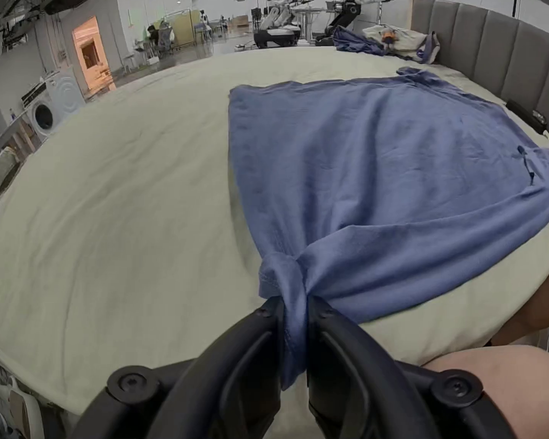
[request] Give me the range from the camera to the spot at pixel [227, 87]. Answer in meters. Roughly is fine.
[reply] 0.42 m
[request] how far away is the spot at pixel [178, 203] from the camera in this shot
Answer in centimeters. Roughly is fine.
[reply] 21 cm
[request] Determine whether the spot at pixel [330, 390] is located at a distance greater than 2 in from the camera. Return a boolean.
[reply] true
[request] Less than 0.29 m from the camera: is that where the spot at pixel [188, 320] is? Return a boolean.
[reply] true
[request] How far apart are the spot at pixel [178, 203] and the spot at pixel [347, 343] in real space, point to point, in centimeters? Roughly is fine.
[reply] 19 cm
